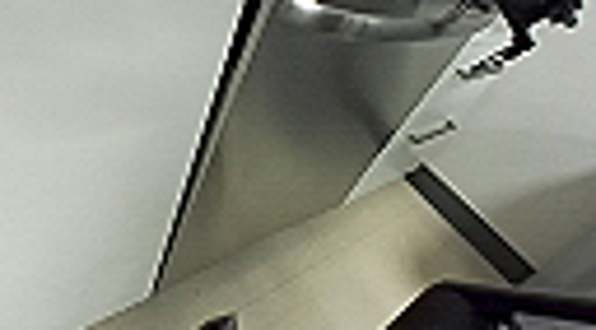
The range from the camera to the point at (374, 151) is 1.11 m.
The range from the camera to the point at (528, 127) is 1.30 m.
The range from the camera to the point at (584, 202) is 1.27 m.
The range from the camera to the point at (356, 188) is 1.29 m.
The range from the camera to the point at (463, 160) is 1.48 m.
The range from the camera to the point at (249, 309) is 1.06 m.
